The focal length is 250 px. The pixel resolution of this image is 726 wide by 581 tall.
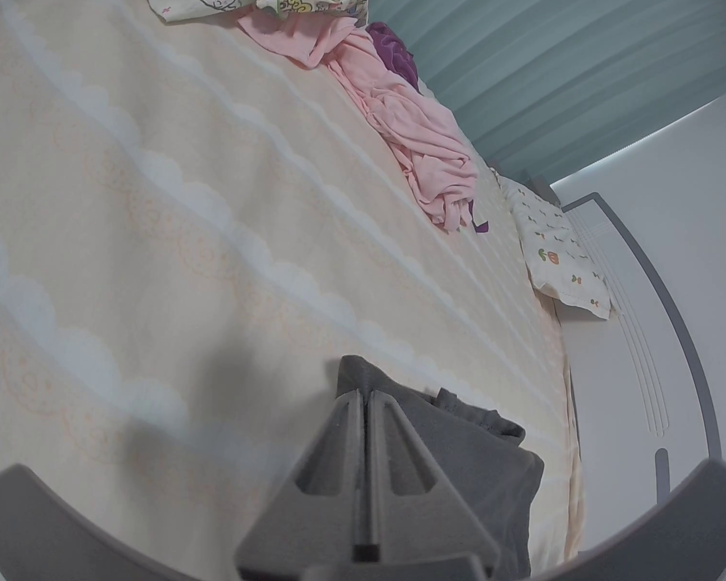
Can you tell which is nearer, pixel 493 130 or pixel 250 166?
pixel 250 166

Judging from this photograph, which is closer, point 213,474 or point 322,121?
point 213,474

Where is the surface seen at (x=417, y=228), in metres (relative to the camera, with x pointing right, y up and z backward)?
(0.054, 0.061, -0.240)

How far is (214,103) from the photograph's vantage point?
11.4cm

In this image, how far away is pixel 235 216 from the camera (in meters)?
0.109

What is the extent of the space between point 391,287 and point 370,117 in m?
0.211

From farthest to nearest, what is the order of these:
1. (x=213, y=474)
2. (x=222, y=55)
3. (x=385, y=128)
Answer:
(x=385, y=128) > (x=222, y=55) > (x=213, y=474)

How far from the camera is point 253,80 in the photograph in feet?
0.471

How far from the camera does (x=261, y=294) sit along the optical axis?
4.29 inches

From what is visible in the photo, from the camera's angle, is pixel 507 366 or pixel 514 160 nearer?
pixel 507 366

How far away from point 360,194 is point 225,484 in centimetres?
19.6

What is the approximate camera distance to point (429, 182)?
10.11 inches

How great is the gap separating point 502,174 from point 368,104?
1.501m

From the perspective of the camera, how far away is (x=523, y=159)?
123.9 centimetres

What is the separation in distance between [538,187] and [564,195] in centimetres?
16.2

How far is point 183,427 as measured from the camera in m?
0.072

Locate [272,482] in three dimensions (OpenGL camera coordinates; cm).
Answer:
(-3.7, -8.0, -8.7)

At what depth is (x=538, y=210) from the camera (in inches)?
35.09

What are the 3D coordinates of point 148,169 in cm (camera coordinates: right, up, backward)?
(-9.6, 5.1, -8.2)

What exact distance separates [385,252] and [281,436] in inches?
5.48

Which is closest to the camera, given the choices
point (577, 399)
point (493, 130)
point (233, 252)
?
point (233, 252)

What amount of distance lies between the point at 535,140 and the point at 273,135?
1631mm

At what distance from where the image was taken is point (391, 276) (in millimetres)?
183
